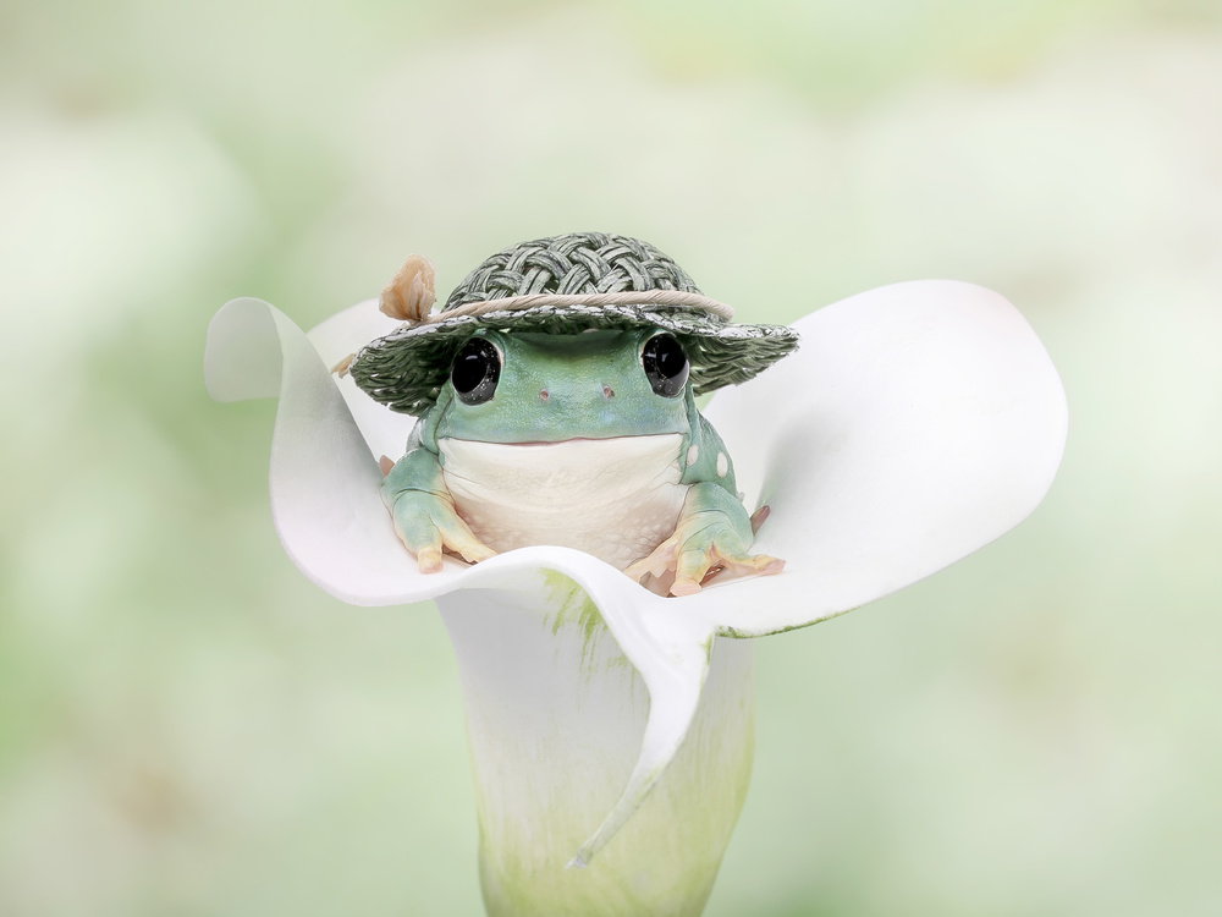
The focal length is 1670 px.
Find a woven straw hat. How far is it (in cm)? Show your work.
Location: (557, 306)
Edges: (337, 368), (796, 331)
Size in the image = √((796 − 337)² + (368 − 331)²) = 460 px
Actual size ≈ 5.6 cm
Depth = focal length × actual size ÷ size in the image = 1670 × 5.6 ÷ 460 = 20.3 cm
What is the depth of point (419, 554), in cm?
19.5
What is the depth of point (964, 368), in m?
0.21
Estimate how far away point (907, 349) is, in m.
0.22
